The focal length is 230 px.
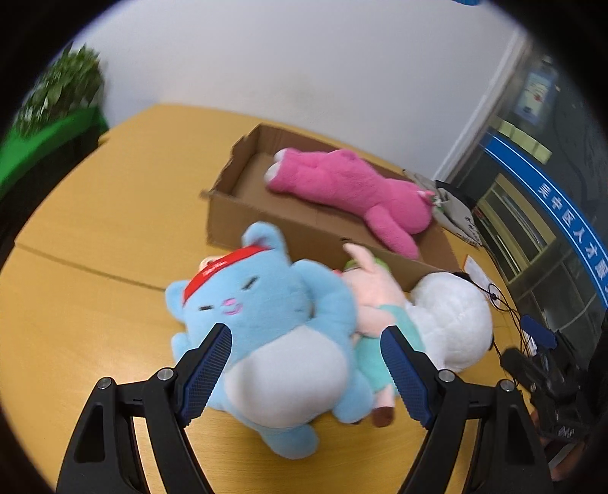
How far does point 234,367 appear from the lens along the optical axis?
0.150m

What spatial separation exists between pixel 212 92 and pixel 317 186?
65.5 cm

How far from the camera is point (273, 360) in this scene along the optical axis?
6.00 inches

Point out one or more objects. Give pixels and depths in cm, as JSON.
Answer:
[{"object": "blue cat toy", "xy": [266, 323], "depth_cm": 16.3}]

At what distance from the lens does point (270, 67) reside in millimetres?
604

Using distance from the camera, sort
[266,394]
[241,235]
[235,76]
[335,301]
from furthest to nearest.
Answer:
[235,76], [241,235], [335,301], [266,394]

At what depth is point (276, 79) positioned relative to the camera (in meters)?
0.647

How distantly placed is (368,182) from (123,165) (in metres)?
0.505

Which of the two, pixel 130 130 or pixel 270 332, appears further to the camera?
pixel 130 130

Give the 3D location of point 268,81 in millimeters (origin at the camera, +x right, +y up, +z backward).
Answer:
(-130, 647, -650)

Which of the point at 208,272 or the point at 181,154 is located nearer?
the point at 208,272

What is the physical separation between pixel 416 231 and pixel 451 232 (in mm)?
351

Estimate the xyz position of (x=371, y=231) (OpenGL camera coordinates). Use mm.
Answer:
(137, 62, -460)

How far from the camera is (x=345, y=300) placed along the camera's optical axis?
0.687ft

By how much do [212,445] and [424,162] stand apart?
119.7 centimetres

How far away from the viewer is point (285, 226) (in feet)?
0.891

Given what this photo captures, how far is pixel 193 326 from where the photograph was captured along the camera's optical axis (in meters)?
0.163

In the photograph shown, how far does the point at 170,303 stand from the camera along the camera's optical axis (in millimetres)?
204
